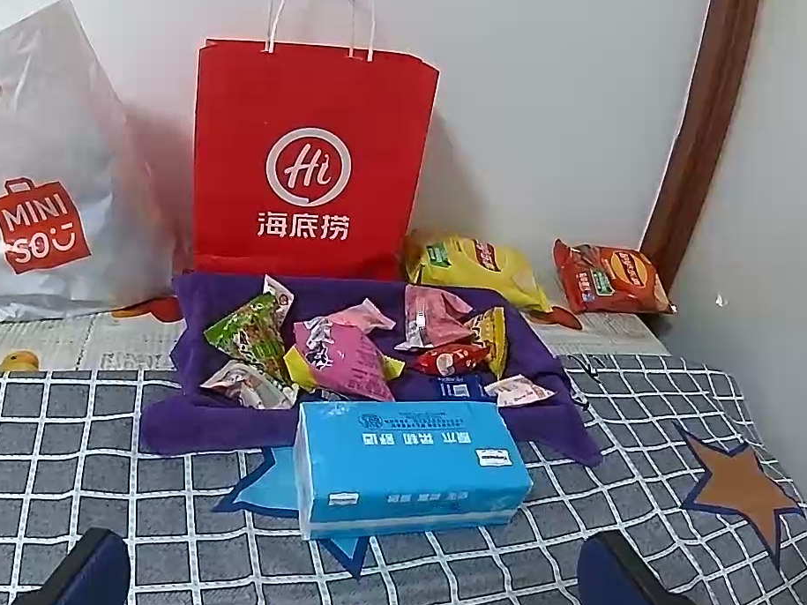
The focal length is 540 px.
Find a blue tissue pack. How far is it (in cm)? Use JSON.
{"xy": [407, 469], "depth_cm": 35.2}
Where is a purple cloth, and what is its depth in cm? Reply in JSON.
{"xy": [222, 419], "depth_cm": 39.4}
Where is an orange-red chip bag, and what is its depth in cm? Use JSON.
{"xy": [610, 278], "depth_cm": 70.3}
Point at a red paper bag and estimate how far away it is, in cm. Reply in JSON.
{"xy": [315, 163], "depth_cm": 50.8}
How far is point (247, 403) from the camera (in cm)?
43.8
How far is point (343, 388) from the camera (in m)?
0.426
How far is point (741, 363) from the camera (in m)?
0.639
